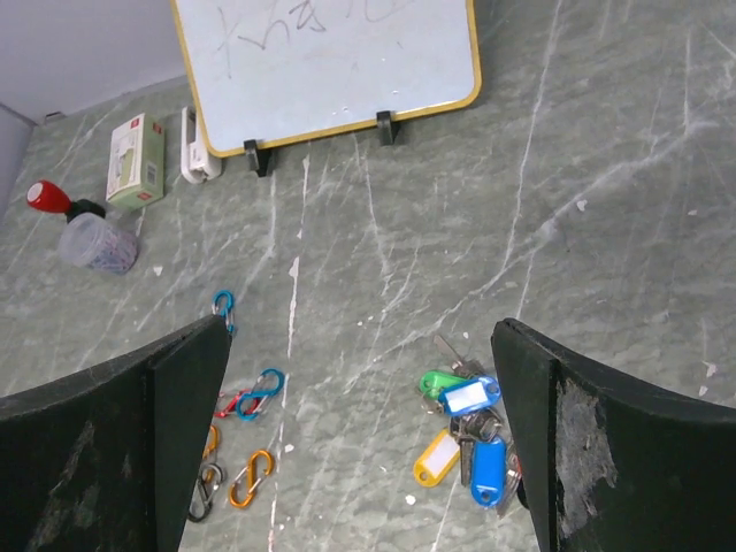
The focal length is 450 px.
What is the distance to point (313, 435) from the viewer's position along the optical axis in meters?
0.380

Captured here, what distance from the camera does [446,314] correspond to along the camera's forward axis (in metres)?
0.374

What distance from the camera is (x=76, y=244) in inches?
19.27

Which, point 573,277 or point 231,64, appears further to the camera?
point 231,64

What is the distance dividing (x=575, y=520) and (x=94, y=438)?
0.321ft

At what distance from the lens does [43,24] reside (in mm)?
550

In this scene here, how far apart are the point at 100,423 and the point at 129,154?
537 mm

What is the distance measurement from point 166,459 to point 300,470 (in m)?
0.289

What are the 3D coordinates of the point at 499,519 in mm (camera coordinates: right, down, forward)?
(86, 172, 312)

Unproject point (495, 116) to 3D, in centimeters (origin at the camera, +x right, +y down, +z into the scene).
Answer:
(11.0, -14.5, 42.0)

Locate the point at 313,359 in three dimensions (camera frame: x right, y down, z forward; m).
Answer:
(-0.056, 0.077, 0.403)

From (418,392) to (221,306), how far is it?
0.223 meters

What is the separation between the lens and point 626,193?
355 mm

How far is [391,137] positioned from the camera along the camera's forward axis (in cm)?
42.4

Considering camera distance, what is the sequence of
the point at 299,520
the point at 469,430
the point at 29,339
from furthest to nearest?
1. the point at 29,339
2. the point at 299,520
3. the point at 469,430

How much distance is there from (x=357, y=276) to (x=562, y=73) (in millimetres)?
265

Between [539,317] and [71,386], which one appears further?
[539,317]

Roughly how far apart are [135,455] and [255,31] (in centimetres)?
45.2

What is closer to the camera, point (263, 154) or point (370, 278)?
point (370, 278)

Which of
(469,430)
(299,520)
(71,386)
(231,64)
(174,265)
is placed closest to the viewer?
(71,386)

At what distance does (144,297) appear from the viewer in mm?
500

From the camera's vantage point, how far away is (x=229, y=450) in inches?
15.84

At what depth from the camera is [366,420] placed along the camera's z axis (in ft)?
1.209
